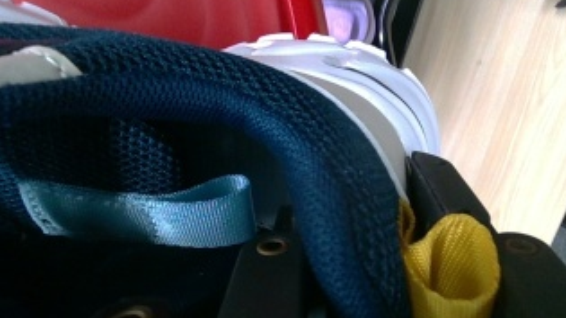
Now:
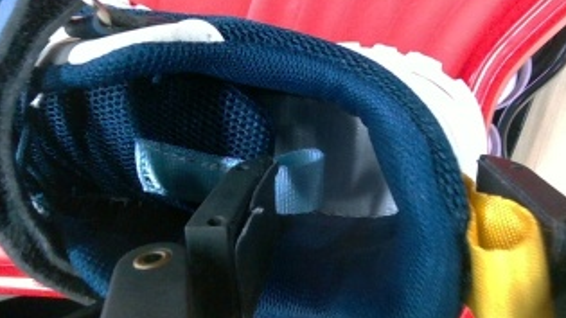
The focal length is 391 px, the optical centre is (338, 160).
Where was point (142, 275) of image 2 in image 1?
on the gripper
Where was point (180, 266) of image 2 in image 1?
on the gripper
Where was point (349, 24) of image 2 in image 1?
out of view
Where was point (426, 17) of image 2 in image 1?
out of view
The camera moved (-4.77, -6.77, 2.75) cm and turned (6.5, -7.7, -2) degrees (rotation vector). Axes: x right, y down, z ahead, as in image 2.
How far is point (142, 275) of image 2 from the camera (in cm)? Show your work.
Same point in image 1: it moves with the camera, so can't triangulate
Depth by eye ≈ 6.5 cm
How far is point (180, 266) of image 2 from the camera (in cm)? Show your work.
Same point in image 1: it moves with the camera, so can't triangulate
Depth by eye ≈ 6.7 cm
